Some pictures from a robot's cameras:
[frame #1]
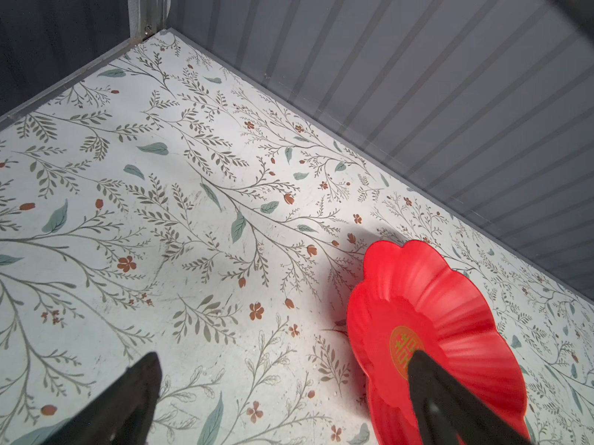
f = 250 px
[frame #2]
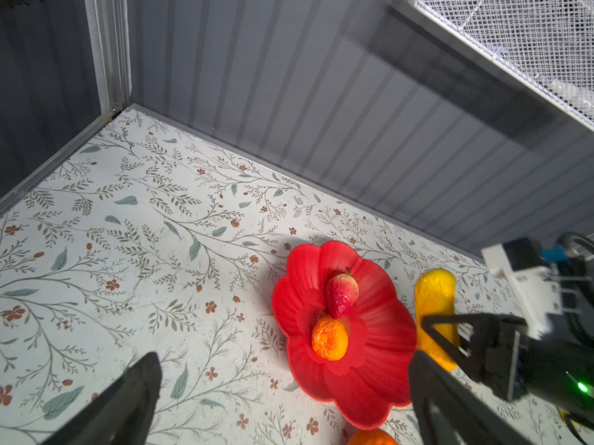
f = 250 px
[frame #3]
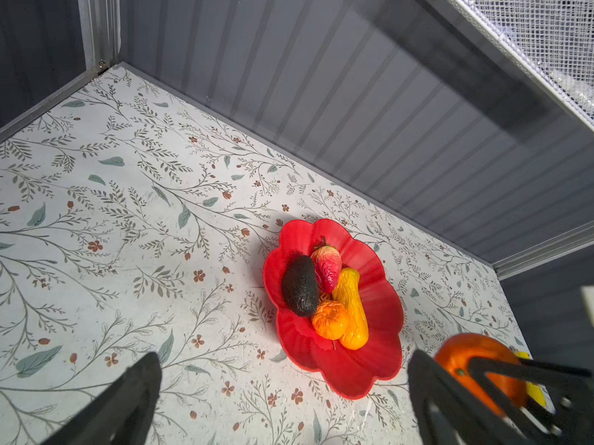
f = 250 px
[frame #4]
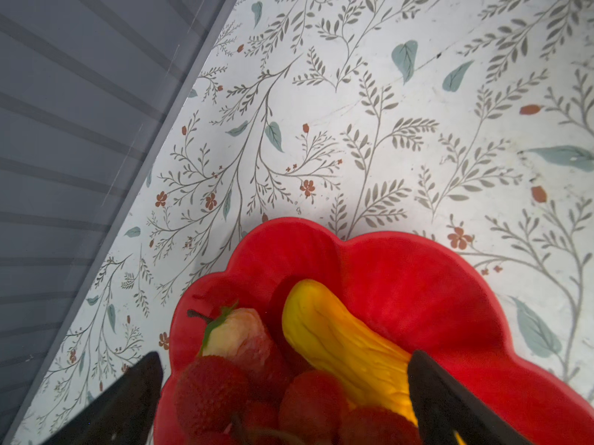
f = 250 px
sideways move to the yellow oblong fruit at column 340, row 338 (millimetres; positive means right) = +36
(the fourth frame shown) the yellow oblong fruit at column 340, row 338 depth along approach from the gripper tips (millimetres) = 47
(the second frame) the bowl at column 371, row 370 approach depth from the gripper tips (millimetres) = 189
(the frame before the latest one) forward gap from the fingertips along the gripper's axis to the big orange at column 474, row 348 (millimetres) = 104
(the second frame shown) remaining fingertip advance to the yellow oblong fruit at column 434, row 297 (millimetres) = 182
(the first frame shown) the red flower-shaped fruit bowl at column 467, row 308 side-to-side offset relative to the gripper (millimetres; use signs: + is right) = +255
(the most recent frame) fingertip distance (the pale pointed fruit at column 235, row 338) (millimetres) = 84
